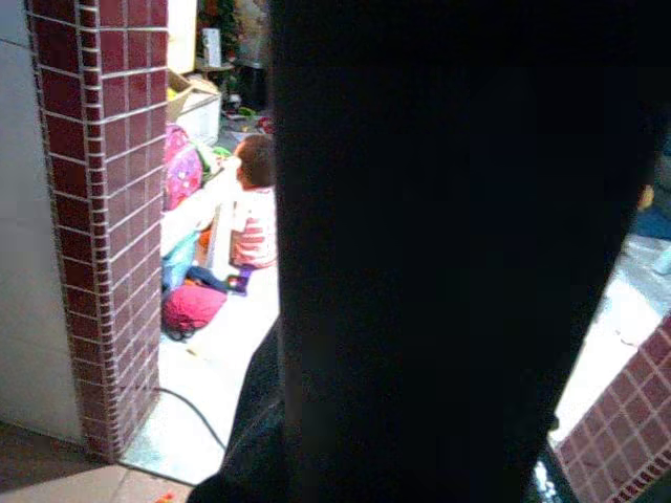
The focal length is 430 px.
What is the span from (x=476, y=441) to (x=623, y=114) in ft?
0.16

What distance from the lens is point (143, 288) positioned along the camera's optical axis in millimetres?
738

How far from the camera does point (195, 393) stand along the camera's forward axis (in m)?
1.00

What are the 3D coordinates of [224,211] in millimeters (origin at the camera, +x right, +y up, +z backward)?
(-321, 106, -1239)

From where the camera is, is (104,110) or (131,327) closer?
(104,110)

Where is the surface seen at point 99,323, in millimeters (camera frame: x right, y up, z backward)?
(-357, -114, -644)

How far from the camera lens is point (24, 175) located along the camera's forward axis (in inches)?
21.11

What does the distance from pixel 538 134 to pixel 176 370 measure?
1.12 meters

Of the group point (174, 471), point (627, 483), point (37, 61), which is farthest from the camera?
point (174, 471)

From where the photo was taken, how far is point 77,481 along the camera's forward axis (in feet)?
2.62

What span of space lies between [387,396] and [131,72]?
58.2 cm

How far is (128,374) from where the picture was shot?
0.78m

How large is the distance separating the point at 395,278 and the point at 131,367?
84.4 centimetres

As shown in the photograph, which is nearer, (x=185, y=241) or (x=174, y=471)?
(x=174, y=471)

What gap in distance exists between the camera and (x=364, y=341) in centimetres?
6.0

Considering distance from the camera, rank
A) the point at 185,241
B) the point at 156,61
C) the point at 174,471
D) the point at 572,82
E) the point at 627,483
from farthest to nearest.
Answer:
1. the point at 185,241
2. the point at 174,471
3. the point at 627,483
4. the point at 156,61
5. the point at 572,82

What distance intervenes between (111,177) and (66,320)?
26.0 cm

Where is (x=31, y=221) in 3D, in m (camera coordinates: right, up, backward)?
(-0.408, 0.035, -0.573)

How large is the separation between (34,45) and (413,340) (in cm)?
55.7

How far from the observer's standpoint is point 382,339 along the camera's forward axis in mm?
60

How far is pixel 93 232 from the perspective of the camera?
562 mm

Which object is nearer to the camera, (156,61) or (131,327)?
(156,61)

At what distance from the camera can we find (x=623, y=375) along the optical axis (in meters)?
0.77
